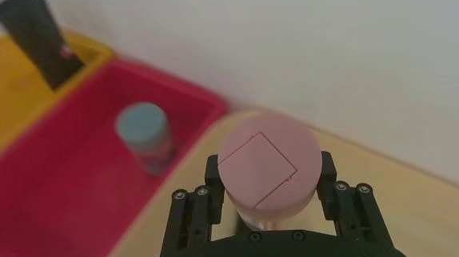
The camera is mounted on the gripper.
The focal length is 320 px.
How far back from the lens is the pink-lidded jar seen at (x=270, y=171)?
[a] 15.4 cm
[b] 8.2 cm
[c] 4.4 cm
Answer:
[a] 15.4 cm
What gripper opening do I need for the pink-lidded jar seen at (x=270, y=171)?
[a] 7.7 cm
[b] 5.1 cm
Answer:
[b] 5.1 cm
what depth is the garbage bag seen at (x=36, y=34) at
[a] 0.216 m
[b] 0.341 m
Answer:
[b] 0.341 m
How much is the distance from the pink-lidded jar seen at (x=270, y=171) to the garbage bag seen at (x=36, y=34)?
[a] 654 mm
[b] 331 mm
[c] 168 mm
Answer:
[b] 331 mm
